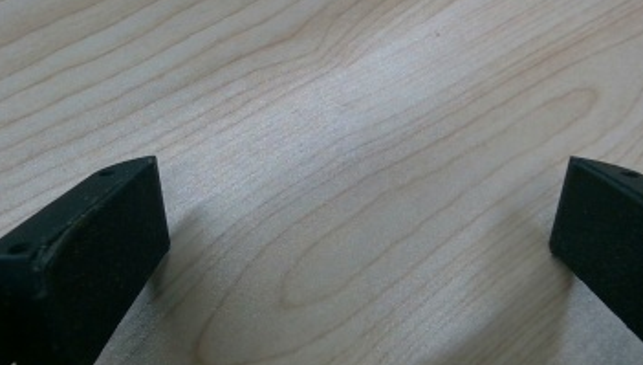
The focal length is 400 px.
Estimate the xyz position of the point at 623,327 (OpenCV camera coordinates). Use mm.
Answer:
(67, 32, 88)

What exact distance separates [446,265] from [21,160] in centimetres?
11.2

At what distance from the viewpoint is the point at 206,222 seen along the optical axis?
0.098 metres

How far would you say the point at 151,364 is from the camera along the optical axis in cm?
8.7

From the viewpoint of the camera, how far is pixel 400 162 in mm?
104

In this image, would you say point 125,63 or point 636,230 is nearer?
point 636,230

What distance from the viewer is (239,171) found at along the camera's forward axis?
0.103 metres

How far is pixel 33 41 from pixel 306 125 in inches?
3.50

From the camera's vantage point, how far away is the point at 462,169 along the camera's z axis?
4.05 inches

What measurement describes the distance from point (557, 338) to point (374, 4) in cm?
10.4

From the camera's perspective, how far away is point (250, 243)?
0.096 metres

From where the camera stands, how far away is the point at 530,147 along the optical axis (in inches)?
4.13

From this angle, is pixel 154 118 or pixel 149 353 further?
pixel 154 118

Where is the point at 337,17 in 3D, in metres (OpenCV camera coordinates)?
(0.005, -0.052, 0.123)

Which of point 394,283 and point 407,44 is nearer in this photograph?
point 394,283

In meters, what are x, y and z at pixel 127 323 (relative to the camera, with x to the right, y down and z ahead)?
(-0.043, 0.031, 0.090)

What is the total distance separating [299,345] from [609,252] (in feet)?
0.208

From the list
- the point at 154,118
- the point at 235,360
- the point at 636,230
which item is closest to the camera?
the point at 636,230

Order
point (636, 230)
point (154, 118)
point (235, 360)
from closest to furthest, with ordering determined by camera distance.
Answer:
point (636, 230) → point (235, 360) → point (154, 118)

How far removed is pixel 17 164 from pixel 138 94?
35 millimetres

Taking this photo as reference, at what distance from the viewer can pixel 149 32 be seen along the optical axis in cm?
12.1

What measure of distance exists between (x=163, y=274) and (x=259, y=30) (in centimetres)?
7.5

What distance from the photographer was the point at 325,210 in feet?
0.326
